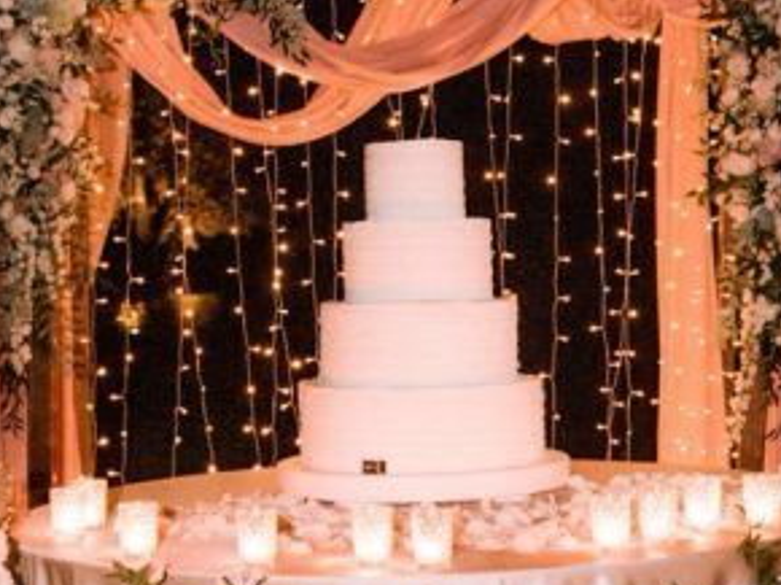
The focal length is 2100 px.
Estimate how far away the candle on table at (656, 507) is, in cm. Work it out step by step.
Edge pixels: (658, 476), (658, 546)
True size ~ 18.5 cm
Size in pixels = 546 - 476 = 70 px
Depth = focal length * true size / size in pixels = 2100 * 18.5 / 70 = 555.0 cm
